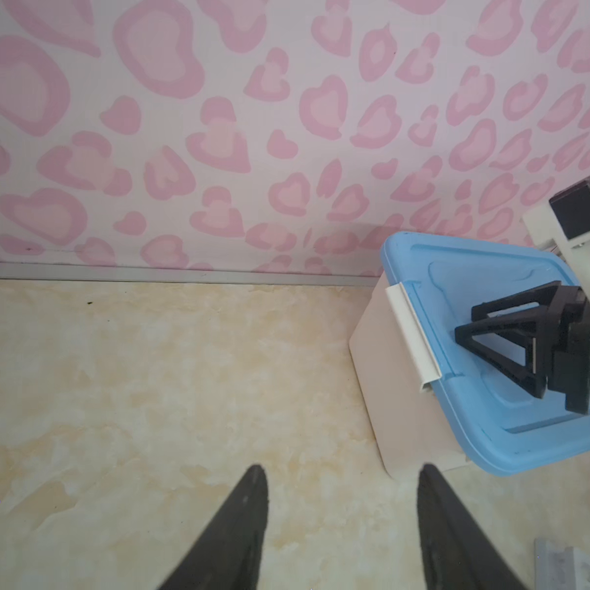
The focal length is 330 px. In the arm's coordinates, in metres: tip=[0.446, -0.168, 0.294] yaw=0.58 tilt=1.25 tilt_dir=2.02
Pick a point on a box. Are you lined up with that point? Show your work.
Box: pixel (392, 408)
Spot straight below the gripper: (214, 582)
Error right in the picture ≈ 0.152 m
Error up in the picture ≈ 0.141 m
Picture right, in the arm's axes = (cos(yaw), sin(yaw)) = (cos(0.58), sin(0.58)) = (0.836, 0.548)
Picture up, in the arm's axes = (-sin(yaw), cos(yaw)) = (-0.548, 0.836)
Move = error right * picture right + error up * picture up = 0.152 * (0.836, 0.548) + 0.141 * (-0.548, 0.836) = (0.050, 0.201) m
Goal = tip + move = (0.446, -0.168) + (0.050, 0.201) = (0.496, 0.033) m
Length of the move = sqrt(0.050^2 + 0.201^2) = 0.207 m
Lined up (within 0.02 m)? 0.207 >= 0.02, so no
